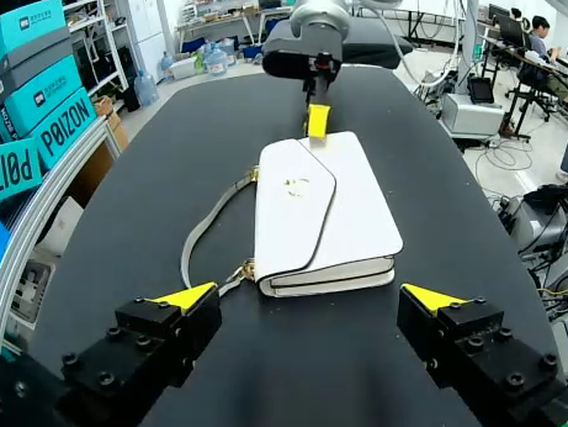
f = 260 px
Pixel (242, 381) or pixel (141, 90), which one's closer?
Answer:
Pixel (242, 381).
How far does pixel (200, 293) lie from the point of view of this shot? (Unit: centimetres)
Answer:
Around 10.0 cm.
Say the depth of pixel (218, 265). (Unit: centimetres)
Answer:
Around 29.2 cm.
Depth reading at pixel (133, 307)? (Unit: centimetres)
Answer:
Around 7.5 cm.
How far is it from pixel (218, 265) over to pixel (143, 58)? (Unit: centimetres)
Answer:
Around 433.3 cm.
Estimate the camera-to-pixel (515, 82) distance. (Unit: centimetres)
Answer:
Around 234.1 cm.
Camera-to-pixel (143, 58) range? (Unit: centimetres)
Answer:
Around 313.3 cm.
